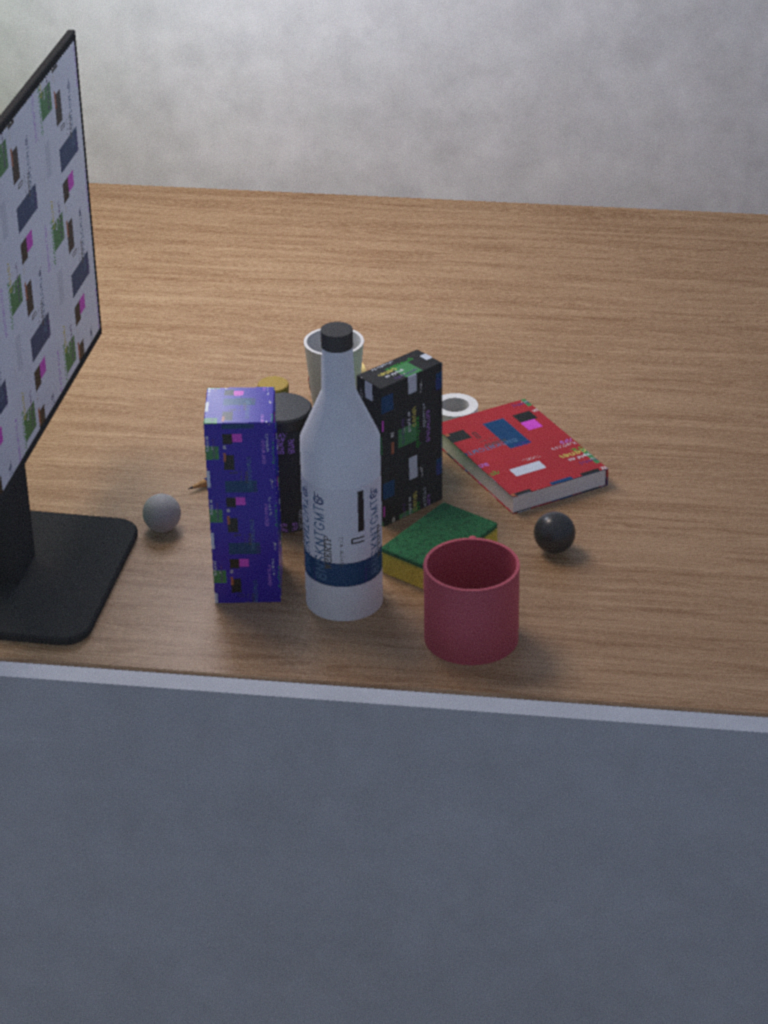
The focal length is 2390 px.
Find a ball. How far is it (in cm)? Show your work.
Position in the image: (554, 532)
Edge pixels: (540, 518), (569, 547)
Apparent size = sqrt((569 - 540)**2 + (547 - 518)**2) = 41 px
Actual size ~ 4.2 cm
Distance from the camera = focal length * actual size / apparent size = 2390 * 4.2 / 41 = 244.8 cm
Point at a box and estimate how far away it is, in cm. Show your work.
Position in the image: (243, 494)
Edge pixels: (238, 388), (248, 602)
Apparent size = sqrt((248 - 238)**2 + (602 - 388)**2) = 214 px
Actual size ~ 21.7 cm
Distance from the camera = focal length * actual size / apparent size = 2390 * 21.7 / 214 = 242.4 cm
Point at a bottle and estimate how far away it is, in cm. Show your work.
Position in the image: (341, 490)
Edge pixels: (301, 472), (380, 470)
Apparent size = sqrt((380 - 301)**2 + (472 - 470)**2) = 79 px
Actual size ~ 7.5 cm
Distance from the camera = focal length * actual size / apparent size = 2390 * 7.5 / 79 = 226.9 cm
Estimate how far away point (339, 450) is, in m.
2.230
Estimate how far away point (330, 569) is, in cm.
230.0
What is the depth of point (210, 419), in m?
2.256
